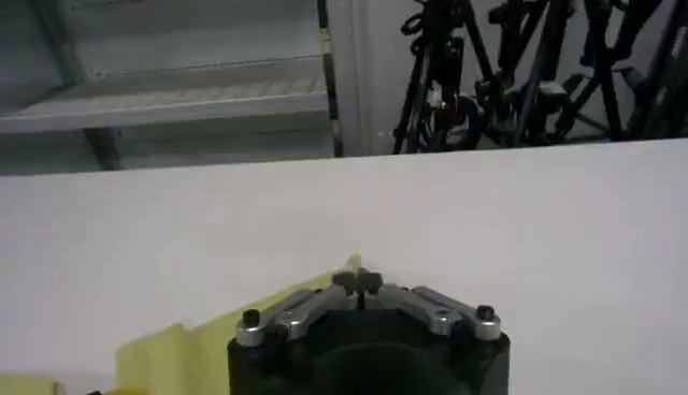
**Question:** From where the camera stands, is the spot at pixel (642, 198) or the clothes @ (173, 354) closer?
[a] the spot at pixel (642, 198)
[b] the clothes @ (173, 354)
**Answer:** [b] the clothes @ (173, 354)

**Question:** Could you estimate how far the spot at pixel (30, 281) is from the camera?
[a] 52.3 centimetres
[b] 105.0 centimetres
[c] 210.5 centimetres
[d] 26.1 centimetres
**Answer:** [d] 26.1 centimetres

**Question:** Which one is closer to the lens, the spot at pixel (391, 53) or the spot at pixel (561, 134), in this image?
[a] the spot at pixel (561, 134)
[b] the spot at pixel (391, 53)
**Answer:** [a] the spot at pixel (561, 134)

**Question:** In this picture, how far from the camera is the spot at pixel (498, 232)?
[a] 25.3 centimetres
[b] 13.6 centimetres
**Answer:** [a] 25.3 centimetres

